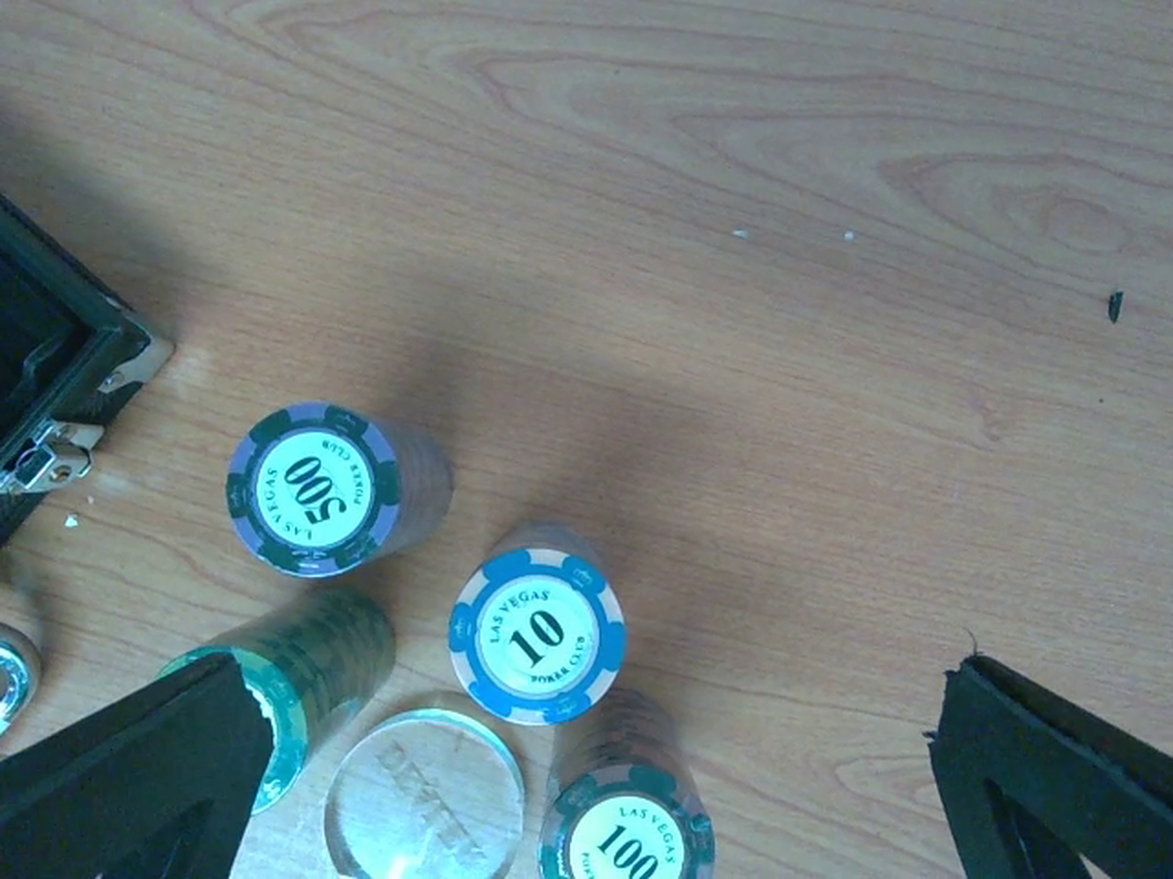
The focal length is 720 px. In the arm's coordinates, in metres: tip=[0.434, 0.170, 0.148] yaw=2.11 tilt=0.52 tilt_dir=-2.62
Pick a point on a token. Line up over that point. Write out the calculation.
Token: at (536, 627)
Spot straight below the gripper: (593, 608)
Gap right in the picture ≈ -0.013 m
Gap up in the picture ≈ -0.004 m
Picture right, in the arm's axes = (cos(yaw), sin(yaw)) = (cos(2.11), sin(2.11)) = (-0.513, 0.858)
Picture up, in the arm's axes = (-sin(yaw), cos(yaw)) = (-0.858, -0.513)
Move = gap right * picture right + gap up * picture up = -0.013 * (-0.513, 0.858) + (-0.004) * (-0.858, -0.513) = (0.010, -0.009) m
Goal = tip + move = (0.434, 0.170) + (0.010, -0.009) = (0.444, 0.161) m
Length of the move = sqrt(0.010^2 + (-0.009)^2) = 0.013 m
Lined up already (within 0.02 m)? 0.013 < 0.02, so yes
